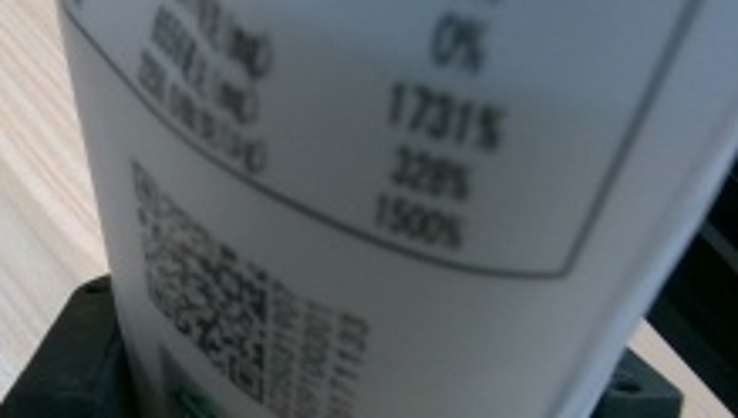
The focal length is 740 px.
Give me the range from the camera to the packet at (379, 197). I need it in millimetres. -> 47 mm
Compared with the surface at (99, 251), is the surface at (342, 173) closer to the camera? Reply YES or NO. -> YES
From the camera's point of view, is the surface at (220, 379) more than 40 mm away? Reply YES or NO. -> YES
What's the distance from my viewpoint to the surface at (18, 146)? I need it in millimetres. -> 256 mm
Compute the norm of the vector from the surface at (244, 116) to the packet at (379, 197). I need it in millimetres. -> 10 mm
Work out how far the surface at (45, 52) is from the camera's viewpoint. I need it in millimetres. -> 297 mm
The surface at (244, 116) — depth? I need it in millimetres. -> 47 mm
